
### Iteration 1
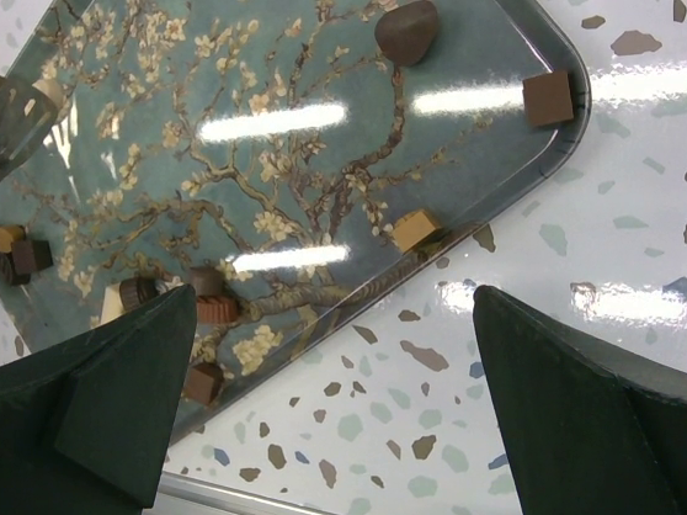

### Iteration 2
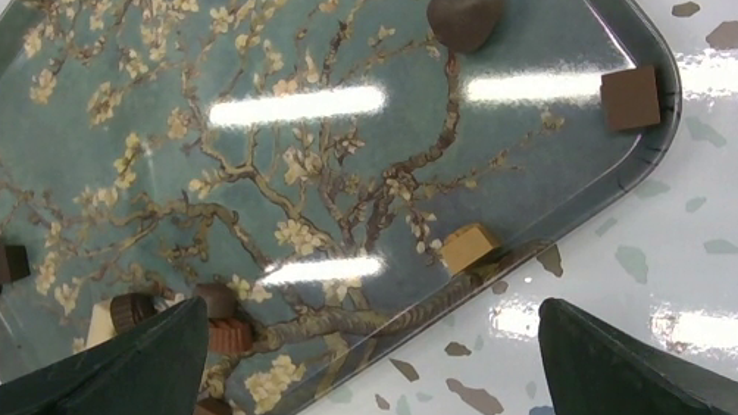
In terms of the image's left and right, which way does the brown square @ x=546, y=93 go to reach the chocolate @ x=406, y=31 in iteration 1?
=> Left
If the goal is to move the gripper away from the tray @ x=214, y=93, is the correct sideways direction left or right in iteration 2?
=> Right
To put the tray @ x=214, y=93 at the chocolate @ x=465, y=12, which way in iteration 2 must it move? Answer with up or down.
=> Up
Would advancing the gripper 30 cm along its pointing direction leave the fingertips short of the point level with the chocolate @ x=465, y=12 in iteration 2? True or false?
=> False
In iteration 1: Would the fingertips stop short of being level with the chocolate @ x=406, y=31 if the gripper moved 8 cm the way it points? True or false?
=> True
